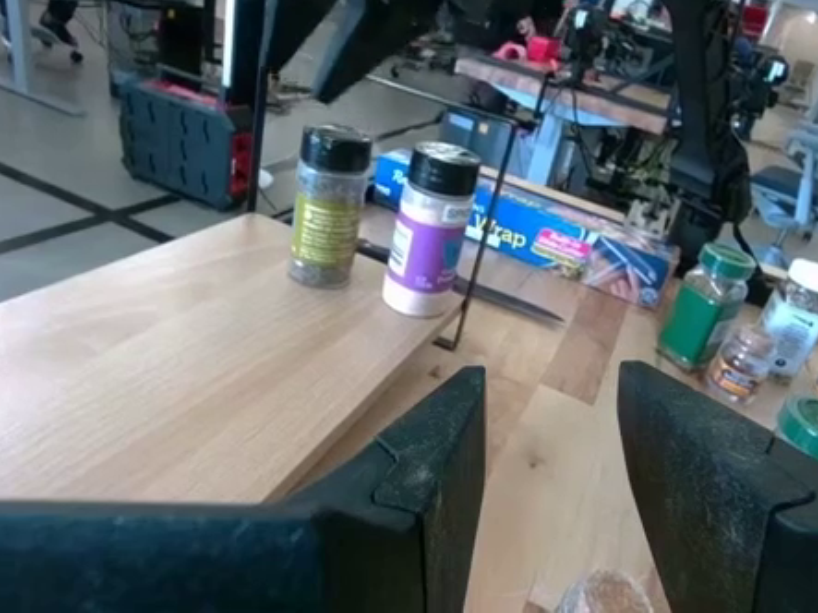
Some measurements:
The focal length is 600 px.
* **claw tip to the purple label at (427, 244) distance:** 28.2 centimetres
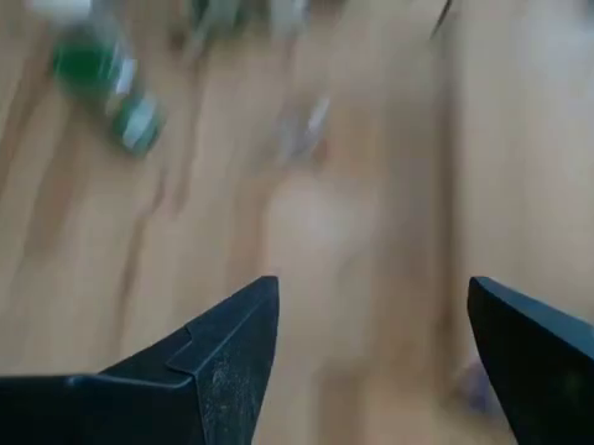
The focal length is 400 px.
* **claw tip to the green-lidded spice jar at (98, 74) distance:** 28.5 centimetres
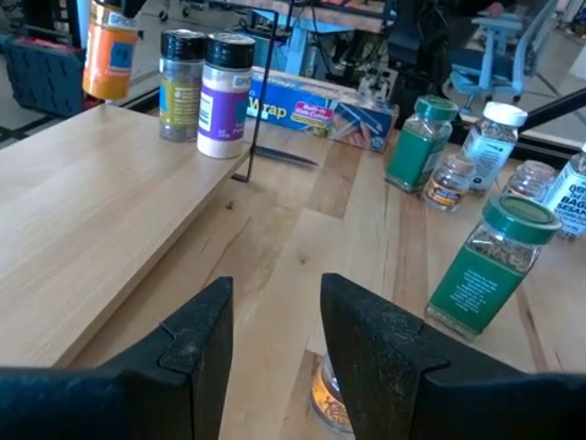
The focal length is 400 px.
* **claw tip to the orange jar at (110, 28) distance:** 35.6 centimetres
